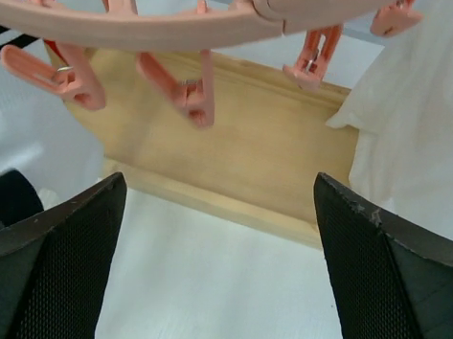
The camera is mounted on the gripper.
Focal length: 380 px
In a horizontally flipped print of this photo, which half, right or left, should you tell a friend to check for the part of the white garment at (441,106)? Answer: left
Would the NumPy slice img[:, :img.shape[1] // 2] include the part of the white garment at (441,106)? Answer: no
